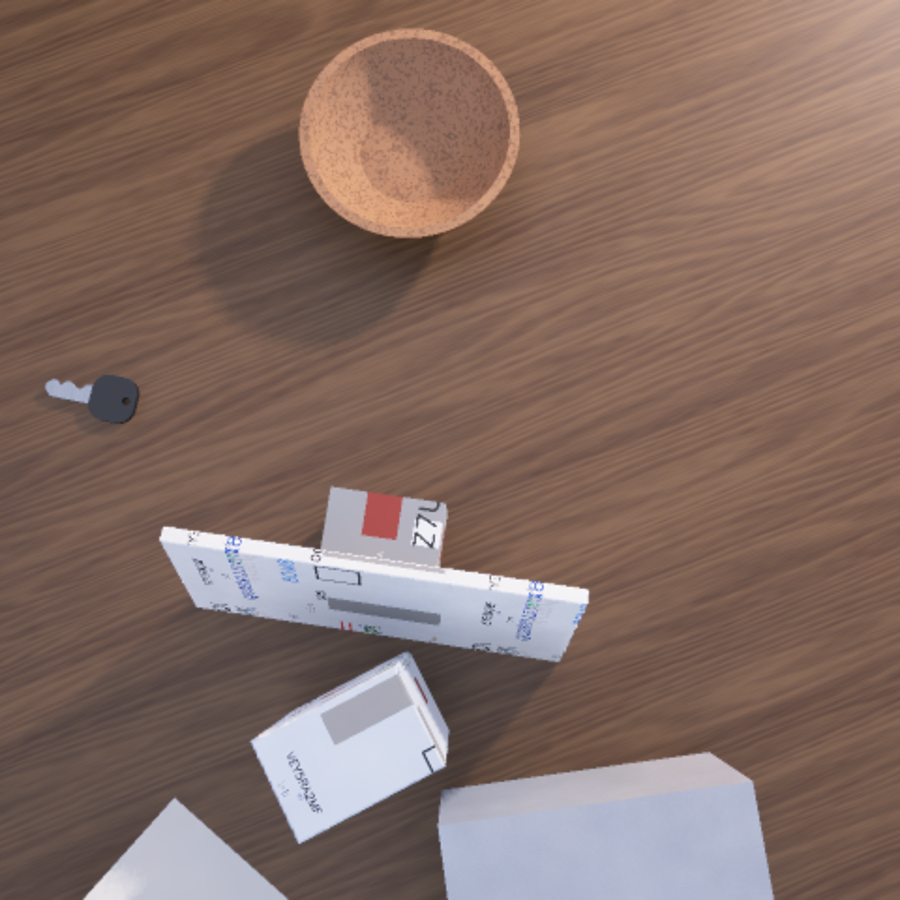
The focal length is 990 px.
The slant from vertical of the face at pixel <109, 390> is 90 deg.
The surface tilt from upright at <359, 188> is 51 deg.
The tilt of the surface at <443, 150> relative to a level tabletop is 0 deg.
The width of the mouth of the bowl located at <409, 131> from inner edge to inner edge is 9.3 centimeters.
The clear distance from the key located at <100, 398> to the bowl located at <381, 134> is 12.5 centimeters.
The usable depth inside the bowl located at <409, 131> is 2.3 centimeters.
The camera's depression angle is 82 deg.
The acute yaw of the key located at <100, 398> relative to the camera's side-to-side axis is 12 deg.
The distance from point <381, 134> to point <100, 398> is 18.6 centimeters.
